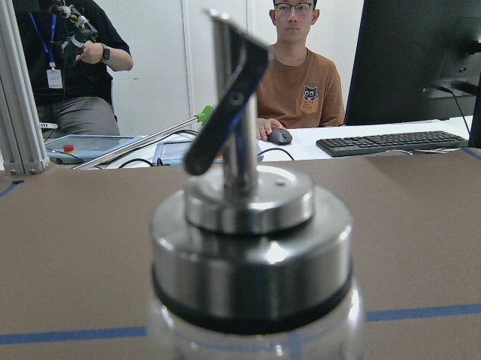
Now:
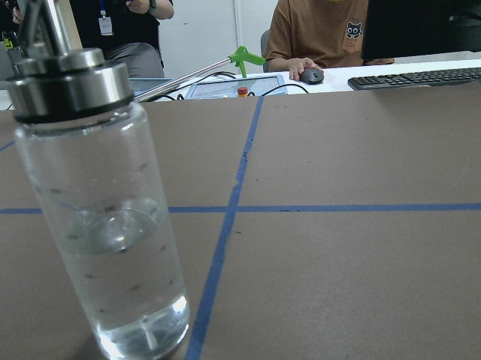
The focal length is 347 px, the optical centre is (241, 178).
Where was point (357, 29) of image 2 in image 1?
[313, 92]
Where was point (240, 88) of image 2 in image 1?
hidden
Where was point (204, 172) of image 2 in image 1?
hidden
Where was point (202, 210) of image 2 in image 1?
hidden
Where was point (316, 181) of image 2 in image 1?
[372, 274]
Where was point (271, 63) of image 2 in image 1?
hidden
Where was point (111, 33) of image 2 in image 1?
[61, 86]
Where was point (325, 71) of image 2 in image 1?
[289, 132]
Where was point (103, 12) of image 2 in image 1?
[52, 64]
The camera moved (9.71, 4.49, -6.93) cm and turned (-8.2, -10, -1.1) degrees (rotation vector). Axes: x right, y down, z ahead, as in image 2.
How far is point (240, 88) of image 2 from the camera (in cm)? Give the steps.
Match in image 1: hidden, so can't triangulate
Depth by eye ≈ 96.0 cm
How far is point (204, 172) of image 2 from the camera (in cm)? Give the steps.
Match in image 1: hidden, so can't triangulate
Depth by eye ≈ 42.2 cm
